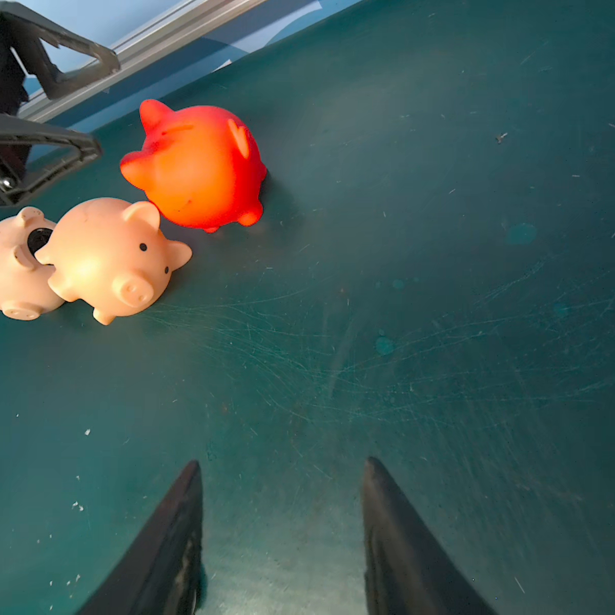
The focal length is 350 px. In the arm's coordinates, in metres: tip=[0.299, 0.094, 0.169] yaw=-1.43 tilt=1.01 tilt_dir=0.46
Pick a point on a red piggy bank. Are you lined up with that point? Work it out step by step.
Red piggy bank: at (200, 171)
Spot straight below the gripper: (384, 482)
Gap right in the picture ~ -0.114 m
Gap up in the picture ~ 0.226 m
Picture right, in the arm's axes = (cos(yaw), sin(yaw)) = (cos(-1.43), sin(-1.43)) = (0.140, -0.990)
Picture up, in the arm's axes = (-sin(yaw), cos(yaw)) = (0.990, 0.140)
Move = gap right * picture right + gap up * picture up = -0.114 * (0.140, -0.990) + 0.226 * (0.990, 0.140) = (0.208, 0.145) m
Goal = tip + move = (0.299, 0.094) + (0.208, 0.145) = (0.507, 0.239) m
Length of the move = sqrt(0.208**2 + 0.145**2) = 0.254 m
Lined up (within 0.02 m)? 0.254 >= 0.02, so no
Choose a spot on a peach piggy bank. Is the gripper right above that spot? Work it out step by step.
Peach piggy bank: at (111, 252)
Spot straight below the gripper: (384, 482)
Gap right in the picture ~ -0.203 m
Gap up in the picture ~ 0.169 m
Picture right, in the arm's axes = (cos(yaw), sin(yaw)) = (cos(-1.43), sin(-1.43)) = (0.140, -0.990)
Picture up, in the arm's axes = (-sin(yaw), cos(yaw)) = (0.990, 0.140)
Move = gap right * picture right + gap up * picture up = -0.203 * (0.140, -0.990) + 0.169 * (0.990, 0.140) = (0.139, 0.225) m
Goal = tip + move = (0.299, 0.094) + (0.139, 0.225) = (0.438, 0.319) m
Length of the move = sqrt(0.139**2 + 0.225**2) = 0.264 m
Lined up (within 0.02 m)? 0.264 >= 0.02, so no
